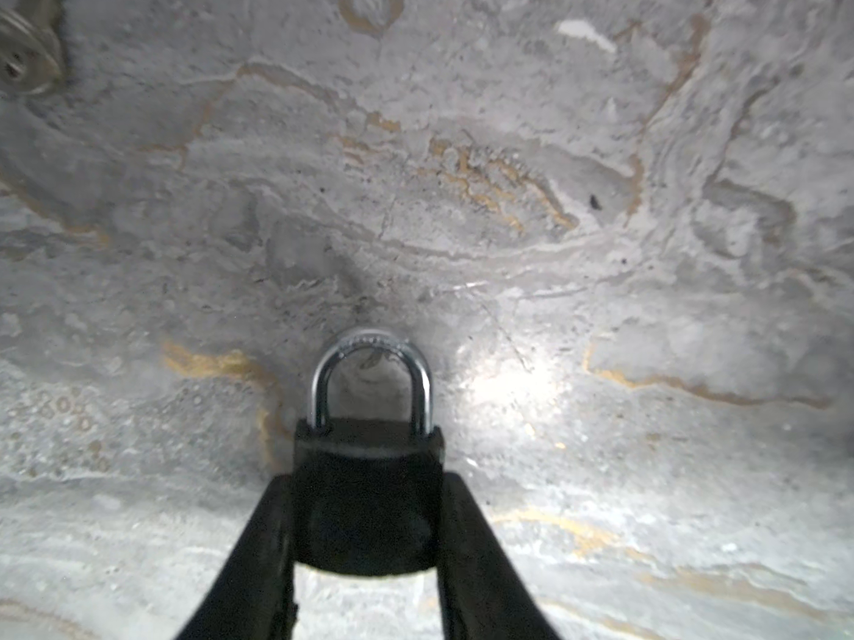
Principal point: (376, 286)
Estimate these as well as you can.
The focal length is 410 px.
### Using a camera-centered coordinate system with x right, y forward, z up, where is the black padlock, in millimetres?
-6, 86, -52

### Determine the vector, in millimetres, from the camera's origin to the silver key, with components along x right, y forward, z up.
-81, 95, 48

